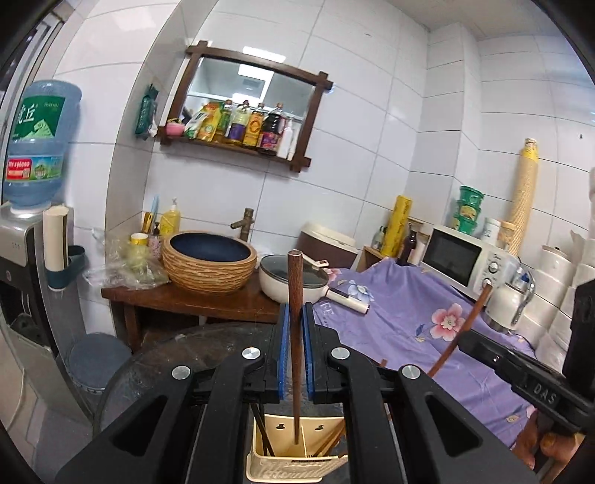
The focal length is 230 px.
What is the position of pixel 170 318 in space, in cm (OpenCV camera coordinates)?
(-51.6, 27.4, 80.2)

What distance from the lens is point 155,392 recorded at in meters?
0.053

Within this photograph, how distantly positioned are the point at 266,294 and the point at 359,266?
74.0cm

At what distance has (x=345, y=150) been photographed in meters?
1.138

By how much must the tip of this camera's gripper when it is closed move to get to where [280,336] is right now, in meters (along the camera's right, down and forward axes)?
(-0.007, 0.001, -0.040)

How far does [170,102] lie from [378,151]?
1154 mm

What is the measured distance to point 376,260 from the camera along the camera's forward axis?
1281 millimetres

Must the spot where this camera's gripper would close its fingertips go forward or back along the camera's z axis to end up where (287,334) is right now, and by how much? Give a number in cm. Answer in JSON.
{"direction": "back", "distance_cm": 3.3}

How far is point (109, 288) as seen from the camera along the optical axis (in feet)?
1.901

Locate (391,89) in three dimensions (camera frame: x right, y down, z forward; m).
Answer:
(0.584, -1.004, 1.072)

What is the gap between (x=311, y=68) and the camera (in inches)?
36.35

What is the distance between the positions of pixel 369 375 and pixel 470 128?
153.1cm

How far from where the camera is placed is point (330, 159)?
3.713ft

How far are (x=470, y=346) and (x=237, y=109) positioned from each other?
110.4cm

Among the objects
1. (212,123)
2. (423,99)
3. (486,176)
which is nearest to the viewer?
(212,123)

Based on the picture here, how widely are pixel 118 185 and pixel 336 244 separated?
0.947 metres

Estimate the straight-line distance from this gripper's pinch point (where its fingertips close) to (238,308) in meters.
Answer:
0.669

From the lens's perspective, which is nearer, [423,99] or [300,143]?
[300,143]

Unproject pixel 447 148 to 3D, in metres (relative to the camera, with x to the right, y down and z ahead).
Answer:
(0.862, -0.585, 1.005)

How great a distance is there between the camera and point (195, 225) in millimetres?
1038

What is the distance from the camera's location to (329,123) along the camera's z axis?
1.063m

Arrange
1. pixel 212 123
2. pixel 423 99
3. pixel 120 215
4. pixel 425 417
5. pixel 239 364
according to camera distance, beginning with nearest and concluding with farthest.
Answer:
pixel 425 417
pixel 239 364
pixel 120 215
pixel 212 123
pixel 423 99

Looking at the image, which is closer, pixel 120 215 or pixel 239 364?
pixel 239 364

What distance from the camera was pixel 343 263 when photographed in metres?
1.082

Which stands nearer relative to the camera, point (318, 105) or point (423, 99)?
point (318, 105)

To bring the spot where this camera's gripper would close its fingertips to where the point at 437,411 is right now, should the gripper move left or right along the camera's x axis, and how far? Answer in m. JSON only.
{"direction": "right", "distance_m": 0.044}

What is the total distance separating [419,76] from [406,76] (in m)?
0.151
